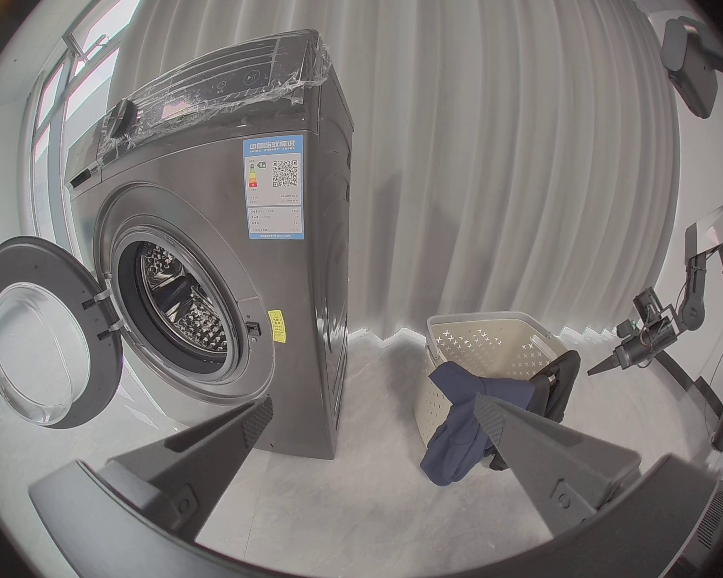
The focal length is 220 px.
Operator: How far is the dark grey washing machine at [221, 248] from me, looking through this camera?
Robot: It's roughly 0.241 metres from the lens.
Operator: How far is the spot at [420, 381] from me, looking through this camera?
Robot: It's roughly 0.583 metres from the lens.
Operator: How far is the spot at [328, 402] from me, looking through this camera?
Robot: It's roughly 0.383 metres from the lens.
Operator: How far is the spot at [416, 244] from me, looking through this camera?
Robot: It's roughly 0.842 metres from the lens.
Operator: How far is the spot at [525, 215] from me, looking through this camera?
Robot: It's roughly 0.732 metres from the lens.
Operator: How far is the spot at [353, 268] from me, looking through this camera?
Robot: It's roughly 0.853 metres from the lens.
